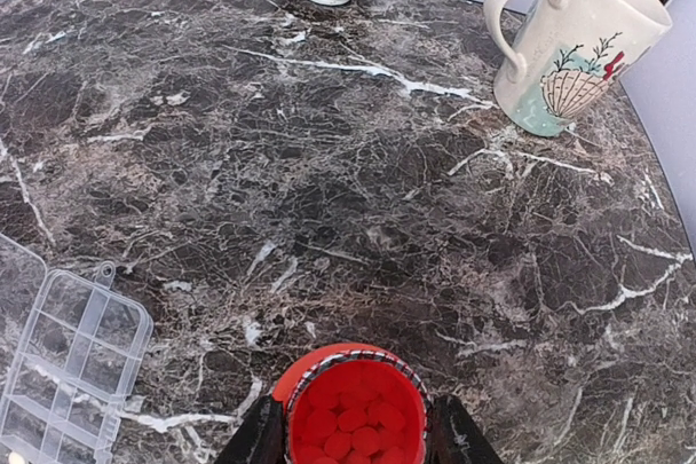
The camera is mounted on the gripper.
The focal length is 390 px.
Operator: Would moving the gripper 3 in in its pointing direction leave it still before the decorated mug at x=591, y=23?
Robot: Yes.
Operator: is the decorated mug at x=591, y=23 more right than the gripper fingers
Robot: Yes.
